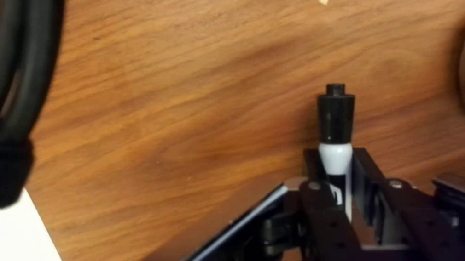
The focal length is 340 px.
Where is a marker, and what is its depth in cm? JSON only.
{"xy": [334, 102], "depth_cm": 15.0}
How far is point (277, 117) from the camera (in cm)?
18.1
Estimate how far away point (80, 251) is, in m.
0.197
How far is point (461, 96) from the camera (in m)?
0.179
